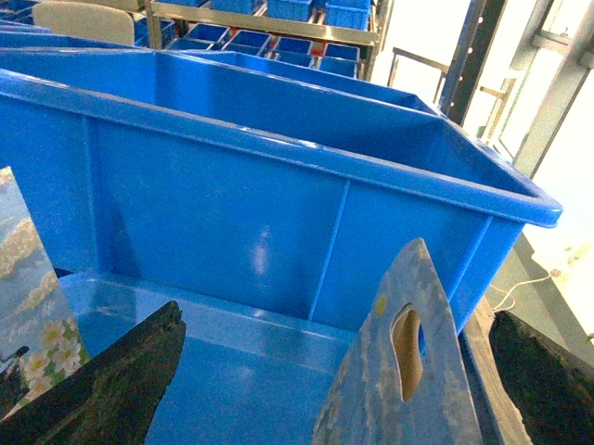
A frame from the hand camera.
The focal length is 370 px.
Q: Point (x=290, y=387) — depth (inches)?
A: 11.2 inches.
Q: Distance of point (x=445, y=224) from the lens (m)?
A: 0.255 meters.
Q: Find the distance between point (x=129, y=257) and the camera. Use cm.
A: 31.0 centimeters.
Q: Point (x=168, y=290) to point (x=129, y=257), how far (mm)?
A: 43 millimeters.
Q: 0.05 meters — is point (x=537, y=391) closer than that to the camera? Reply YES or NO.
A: NO.
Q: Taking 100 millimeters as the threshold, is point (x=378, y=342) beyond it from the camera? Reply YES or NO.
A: YES.
